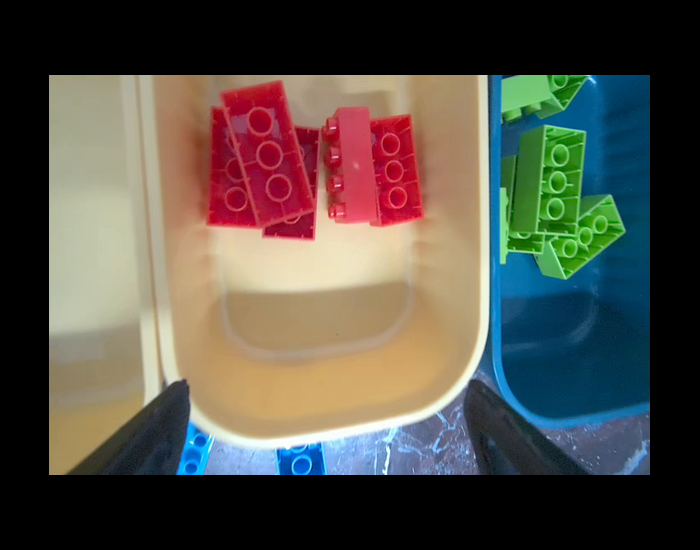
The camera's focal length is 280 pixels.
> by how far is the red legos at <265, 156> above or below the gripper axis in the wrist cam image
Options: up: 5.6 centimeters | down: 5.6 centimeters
up: 5.6 centimeters
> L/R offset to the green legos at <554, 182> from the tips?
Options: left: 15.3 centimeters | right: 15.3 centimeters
right: 15.3 centimeters
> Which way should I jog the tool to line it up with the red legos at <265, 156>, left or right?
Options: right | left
left
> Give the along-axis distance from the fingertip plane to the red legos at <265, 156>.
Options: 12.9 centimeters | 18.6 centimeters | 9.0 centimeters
9.0 centimeters
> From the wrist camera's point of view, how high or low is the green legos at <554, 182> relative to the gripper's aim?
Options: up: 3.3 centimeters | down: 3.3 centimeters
up: 3.3 centimeters
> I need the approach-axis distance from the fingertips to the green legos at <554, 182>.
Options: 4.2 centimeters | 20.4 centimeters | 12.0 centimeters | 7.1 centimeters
12.0 centimeters
